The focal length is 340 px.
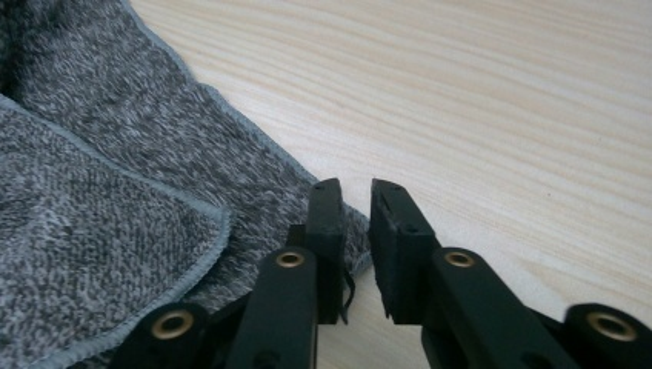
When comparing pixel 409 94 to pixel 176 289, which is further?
pixel 409 94

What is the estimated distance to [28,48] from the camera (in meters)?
0.197

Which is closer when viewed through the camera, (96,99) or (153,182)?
(153,182)

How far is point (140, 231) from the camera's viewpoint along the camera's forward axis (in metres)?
0.097

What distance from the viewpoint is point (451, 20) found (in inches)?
8.51

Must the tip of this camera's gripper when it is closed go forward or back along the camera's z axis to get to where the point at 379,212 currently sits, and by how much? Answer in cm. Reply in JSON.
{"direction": "back", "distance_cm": 2.2}

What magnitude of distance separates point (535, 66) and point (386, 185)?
0.160 metres

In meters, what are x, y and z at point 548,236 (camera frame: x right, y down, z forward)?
(0.098, 0.023, 0.147)

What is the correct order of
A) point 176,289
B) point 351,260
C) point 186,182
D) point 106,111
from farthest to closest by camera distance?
1. point 106,111
2. point 186,182
3. point 351,260
4. point 176,289

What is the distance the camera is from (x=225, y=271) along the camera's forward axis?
115 millimetres

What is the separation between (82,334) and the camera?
0.260 feet

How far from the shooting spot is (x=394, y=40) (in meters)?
0.208

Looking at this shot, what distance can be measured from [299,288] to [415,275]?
29mm

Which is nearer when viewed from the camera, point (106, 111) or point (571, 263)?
point (571, 263)

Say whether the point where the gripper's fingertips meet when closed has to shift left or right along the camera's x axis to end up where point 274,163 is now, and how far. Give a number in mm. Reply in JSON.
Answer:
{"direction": "left", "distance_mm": 33}

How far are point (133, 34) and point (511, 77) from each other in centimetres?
23.4

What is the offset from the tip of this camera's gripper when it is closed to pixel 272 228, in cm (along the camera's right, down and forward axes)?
(-3.0, 1.1, 2.4)

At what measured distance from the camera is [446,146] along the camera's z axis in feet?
0.557

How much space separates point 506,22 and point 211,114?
0.635 feet

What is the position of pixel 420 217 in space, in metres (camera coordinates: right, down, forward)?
(0.023, 0.008, 0.080)

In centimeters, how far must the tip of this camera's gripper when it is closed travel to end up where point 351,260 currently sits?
2.6

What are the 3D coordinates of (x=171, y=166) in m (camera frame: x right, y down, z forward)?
(-0.072, -0.008, 0.155)

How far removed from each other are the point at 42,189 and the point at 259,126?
0.095m

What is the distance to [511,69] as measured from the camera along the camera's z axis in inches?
7.66

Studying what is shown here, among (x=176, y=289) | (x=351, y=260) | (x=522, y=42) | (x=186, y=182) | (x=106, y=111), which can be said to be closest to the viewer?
(x=176, y=289)

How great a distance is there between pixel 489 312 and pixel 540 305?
0.338ft

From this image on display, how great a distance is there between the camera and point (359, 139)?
173mm
